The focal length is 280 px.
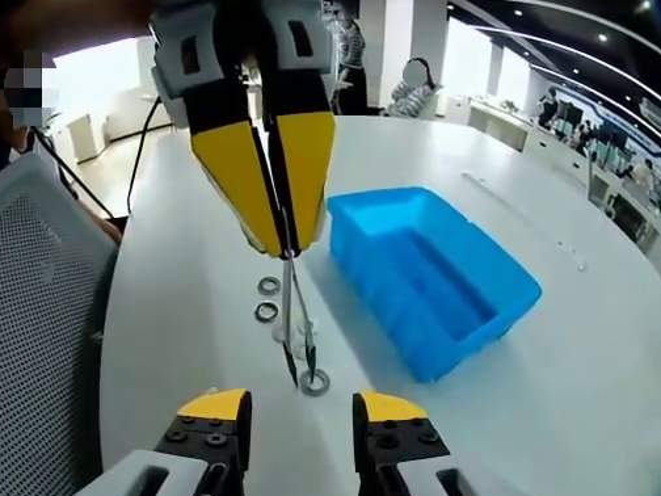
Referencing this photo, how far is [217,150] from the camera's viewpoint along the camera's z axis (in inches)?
3.15

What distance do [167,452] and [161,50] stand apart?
0.144 meters

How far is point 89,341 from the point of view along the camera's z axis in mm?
163

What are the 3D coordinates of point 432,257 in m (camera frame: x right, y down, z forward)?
(0.104, 0.009, 0.270)

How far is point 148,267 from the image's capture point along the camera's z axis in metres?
0.226

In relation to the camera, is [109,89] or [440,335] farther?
[109,89]

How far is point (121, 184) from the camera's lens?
198.1cm

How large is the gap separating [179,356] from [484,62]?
237.24 inches

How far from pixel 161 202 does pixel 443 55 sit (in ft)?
16.404

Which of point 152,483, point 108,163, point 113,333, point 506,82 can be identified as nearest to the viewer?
point 152,483

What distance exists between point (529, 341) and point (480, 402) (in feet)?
0.295

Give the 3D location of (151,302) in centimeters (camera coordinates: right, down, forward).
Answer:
(-14.9, 4.4, 19.4)

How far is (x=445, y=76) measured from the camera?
3799 mm

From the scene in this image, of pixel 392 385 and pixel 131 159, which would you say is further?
pixel 131 159

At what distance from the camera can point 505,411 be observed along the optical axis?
146 mm

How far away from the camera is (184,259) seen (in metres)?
0.240

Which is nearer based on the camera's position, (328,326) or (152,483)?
(152,483)

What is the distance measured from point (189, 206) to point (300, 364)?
25.1 centimetres

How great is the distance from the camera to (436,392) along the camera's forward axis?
160 millimetres

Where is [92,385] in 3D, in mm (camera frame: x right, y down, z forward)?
(-191, 109, 141)

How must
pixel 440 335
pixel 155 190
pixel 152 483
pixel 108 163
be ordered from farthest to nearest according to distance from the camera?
pixel 108 163
pixel 155 190
pixel 440 335
pixel 152 483

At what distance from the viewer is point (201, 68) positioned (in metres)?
0.081

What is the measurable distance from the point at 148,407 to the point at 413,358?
17.8 centimetres
